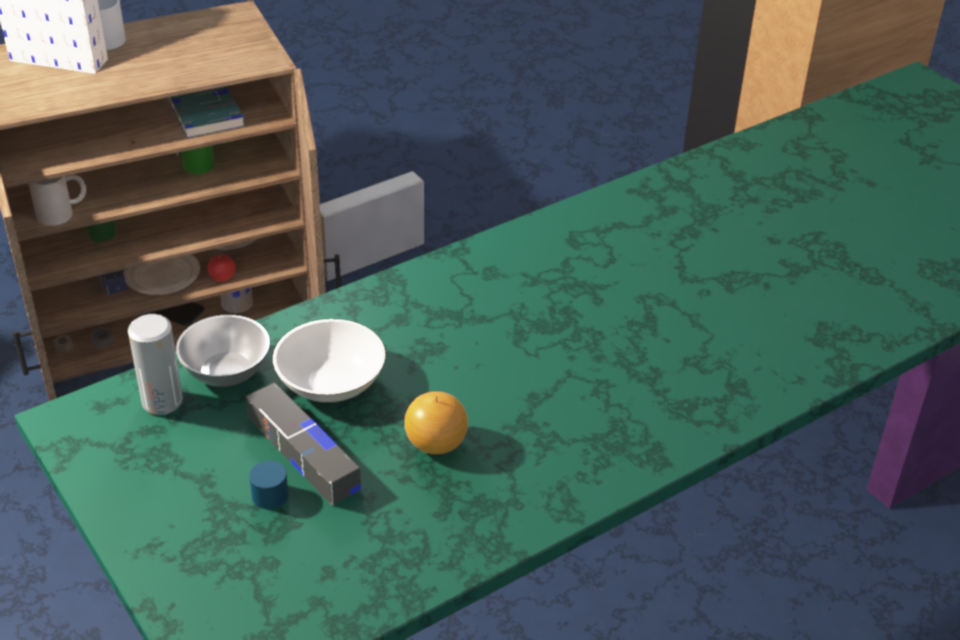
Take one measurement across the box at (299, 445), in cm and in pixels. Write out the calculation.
Actual size ≈ 5.5 cm
Edges: (287, 458), (319, 427)
Size in the image = √((319 - 287)² + (458 - 427)²) = 45 px
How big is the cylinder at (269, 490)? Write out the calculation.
Actual size ≈ 5.7 cm
Edges: (266, 461), (271, 508)
Size in the image = √((271 - 266)² + (508 - 461)²) = 47 px
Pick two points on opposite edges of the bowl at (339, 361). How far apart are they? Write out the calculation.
Actual size ≈ 14.5 cm
Edges: (274, 361), (383, 361)
Size in the image = 383 - 274 = 109 px
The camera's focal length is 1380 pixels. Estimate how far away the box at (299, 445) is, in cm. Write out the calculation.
Distance from the camera = focal length · actual size / size in the image = 1380 · 5.5 / 45 = 168.7 cm
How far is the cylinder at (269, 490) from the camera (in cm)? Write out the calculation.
Distance from the camera = focal length · actual size / size in the image = 1380 · 5.7 / 47 = 167.4 cm
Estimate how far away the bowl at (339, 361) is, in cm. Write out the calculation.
Distance from the camera = focal length · actual size / size in the image = 1380 · 14.5 / 109 = 183.6 cm
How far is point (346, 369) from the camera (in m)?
1.872
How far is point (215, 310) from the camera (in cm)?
329.0
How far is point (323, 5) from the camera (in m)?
4.483
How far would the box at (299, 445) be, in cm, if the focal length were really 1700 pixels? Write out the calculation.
Distance from the camera = focal length · actual size / size in the image = 1700 · 5.5 / 45 = 207.8 cm
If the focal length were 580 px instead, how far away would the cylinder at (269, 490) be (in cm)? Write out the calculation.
Distance from the camera = focal length · actual size / size in the image = 580 · 5.7 / 47 = 70.3 cm
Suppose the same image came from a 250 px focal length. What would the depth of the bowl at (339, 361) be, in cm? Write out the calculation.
Distance from the camera = focal length · actual size / size in the image = 250 · 14.5 / 109 = 33.3 cm
